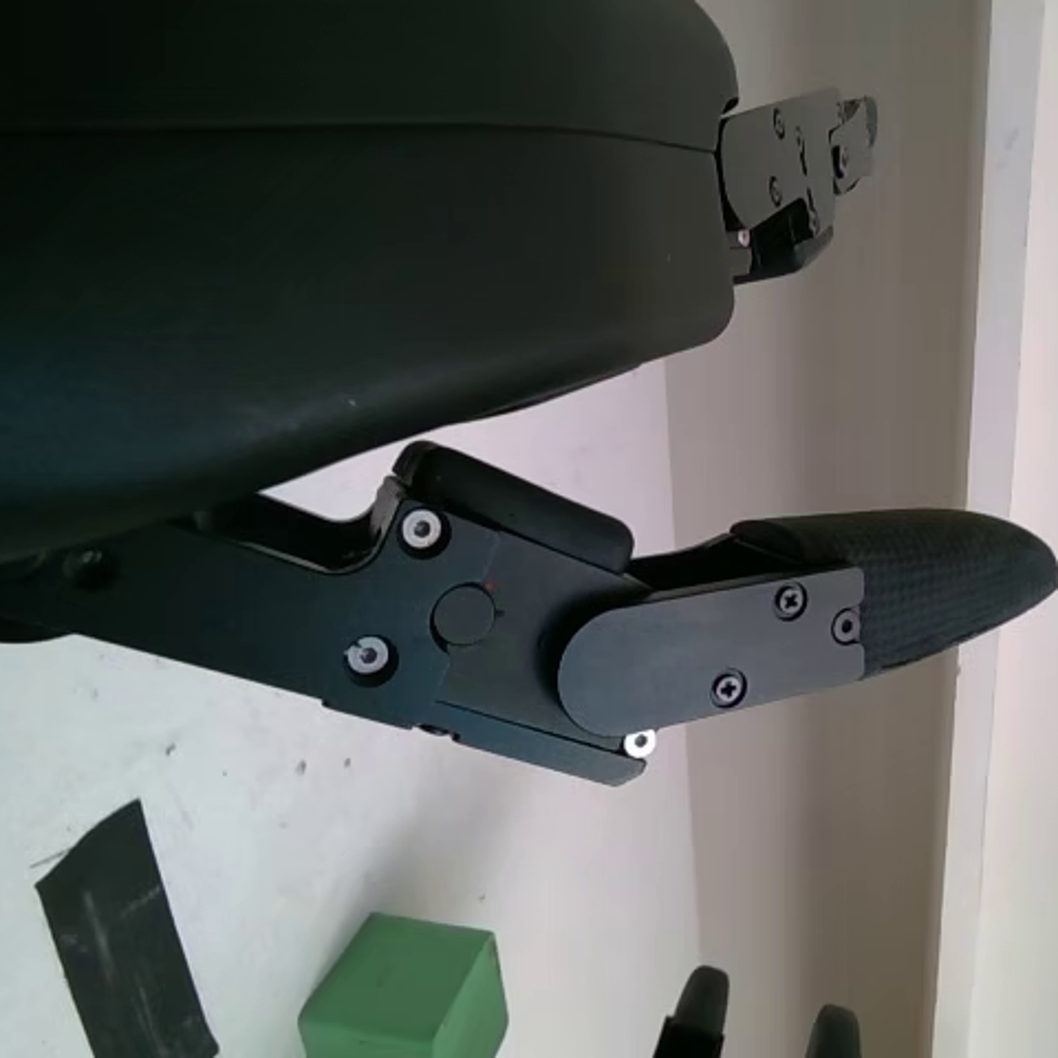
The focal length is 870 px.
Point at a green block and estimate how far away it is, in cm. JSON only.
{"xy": [406, 999], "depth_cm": 24.5}
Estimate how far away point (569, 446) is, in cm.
38.8
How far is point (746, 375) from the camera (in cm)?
49.5
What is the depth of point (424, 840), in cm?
30.3
